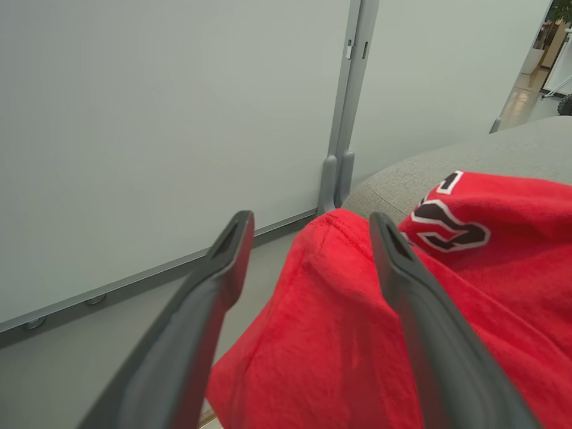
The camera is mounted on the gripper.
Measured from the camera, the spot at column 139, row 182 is 0.506 m away.
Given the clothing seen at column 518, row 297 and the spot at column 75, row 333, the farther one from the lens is the spot at column 75, row 333.
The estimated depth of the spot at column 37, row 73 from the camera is 0.354 m.
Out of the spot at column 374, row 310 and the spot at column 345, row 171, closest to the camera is the spot at column 374, row 310.
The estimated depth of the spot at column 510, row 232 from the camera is 0.105 m.
